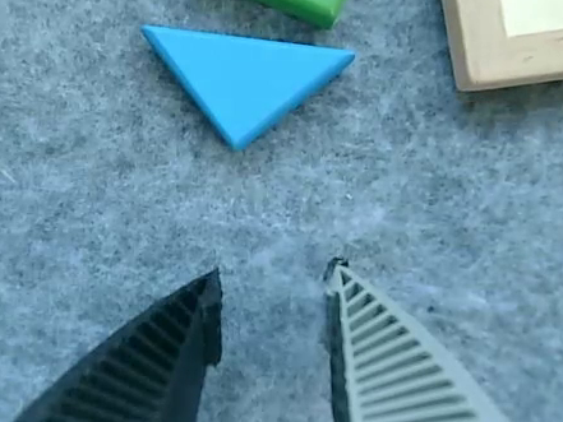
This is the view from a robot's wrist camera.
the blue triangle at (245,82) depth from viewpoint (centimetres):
12.1
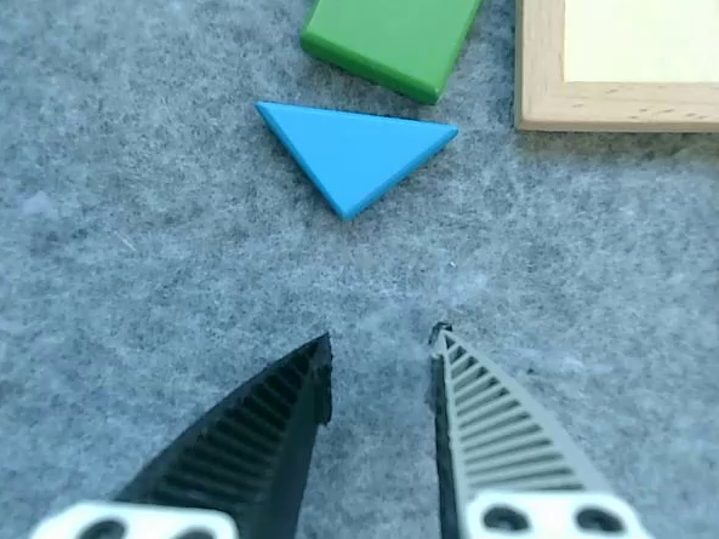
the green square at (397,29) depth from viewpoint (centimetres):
12.2
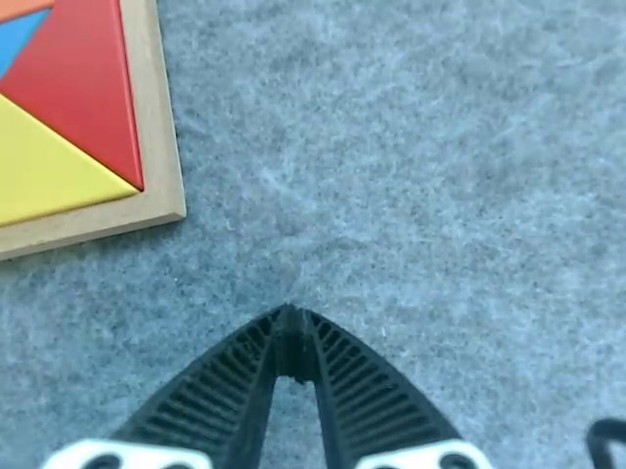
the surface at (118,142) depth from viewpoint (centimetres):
14.1
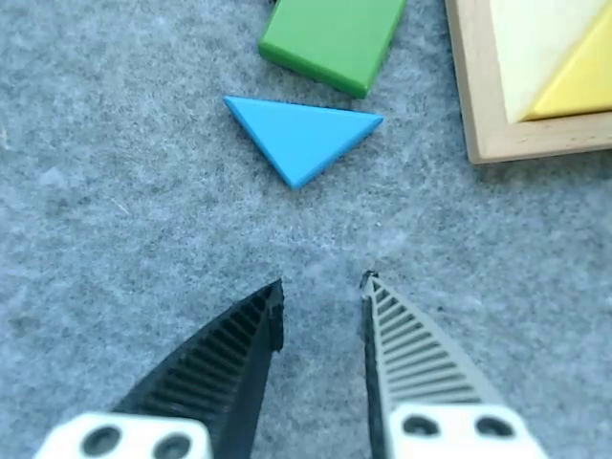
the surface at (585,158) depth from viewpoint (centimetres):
12.9
